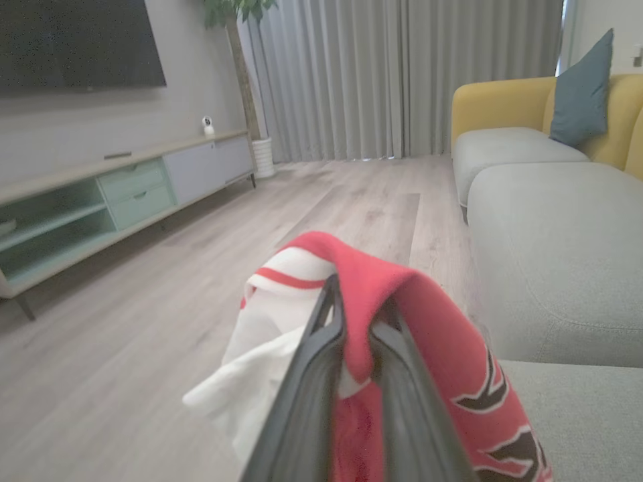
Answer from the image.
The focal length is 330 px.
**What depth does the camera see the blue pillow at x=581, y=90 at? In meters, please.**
~1.44 m

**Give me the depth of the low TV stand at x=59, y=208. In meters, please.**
~1.70 m

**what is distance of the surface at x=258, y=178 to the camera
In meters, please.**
~3.41 m

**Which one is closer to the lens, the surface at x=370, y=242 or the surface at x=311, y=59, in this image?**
The surface at x=370, y=242

